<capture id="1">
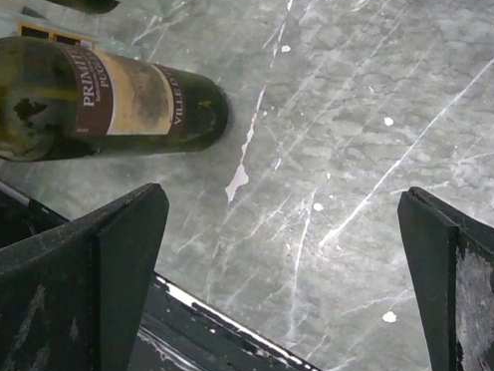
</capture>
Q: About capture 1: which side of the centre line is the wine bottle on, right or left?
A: left
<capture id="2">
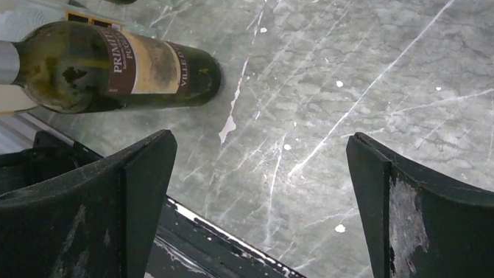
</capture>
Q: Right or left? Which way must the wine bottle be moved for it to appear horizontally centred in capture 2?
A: right
